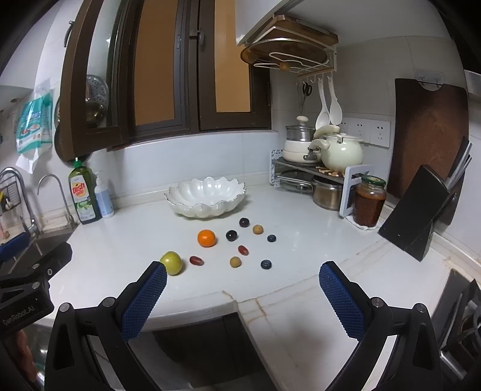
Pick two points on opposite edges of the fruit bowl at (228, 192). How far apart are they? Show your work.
Actual size ~ 27.1 cm
Edge pixels: (169, 202), (245, 192)
Apparent size = sqrt((245 - 169)**2 + (202 - 192)**2) = 77 px
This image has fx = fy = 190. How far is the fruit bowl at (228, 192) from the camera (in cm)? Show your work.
Depth = focal length * actual size / apparent size = 190 * 27.1 / 77 = 66.9 cm
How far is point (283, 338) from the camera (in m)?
0.22
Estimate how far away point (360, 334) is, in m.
0.06
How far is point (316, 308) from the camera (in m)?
0.26
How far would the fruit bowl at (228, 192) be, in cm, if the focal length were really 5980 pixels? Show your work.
Depth = focal length * actual size / apparent size = 5980 * 27.1 / 77 = 2104.6 cm
